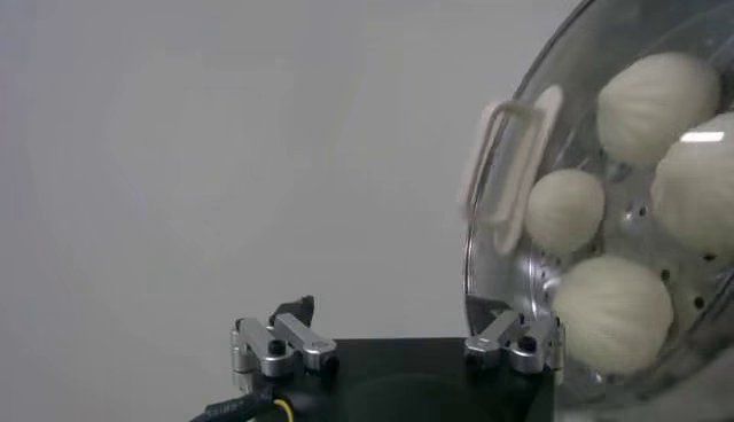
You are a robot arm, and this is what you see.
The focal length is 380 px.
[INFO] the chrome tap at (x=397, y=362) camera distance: not visible
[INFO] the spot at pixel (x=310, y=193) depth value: 59cm
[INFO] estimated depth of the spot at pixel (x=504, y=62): 59cm
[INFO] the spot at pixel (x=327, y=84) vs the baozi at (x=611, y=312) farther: the spot at pixel (x=327, y=84)
